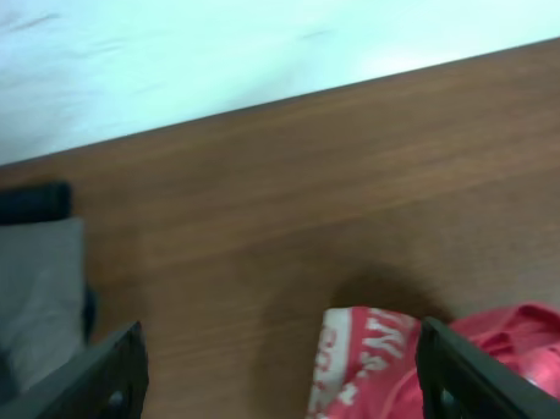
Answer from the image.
The lateral correction needed for the black garment at pixel x=32, y=204 is to the left.
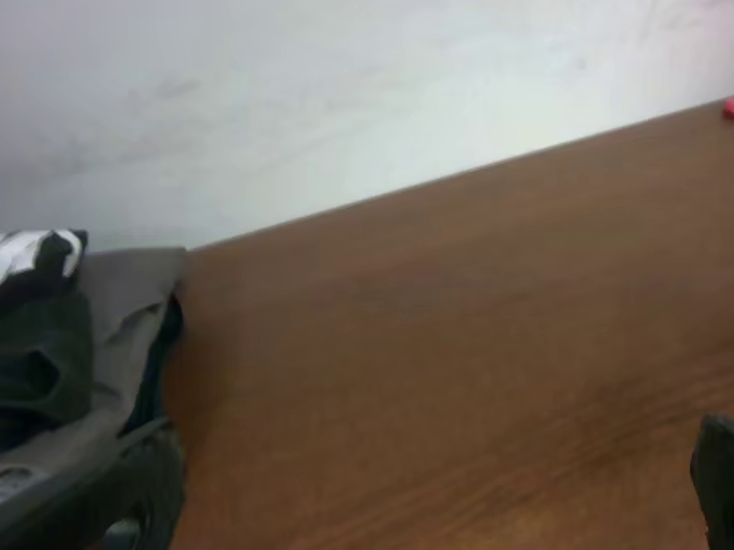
The lateral correction needed for the grey garment at pixel x=132, y=276 is to the left.
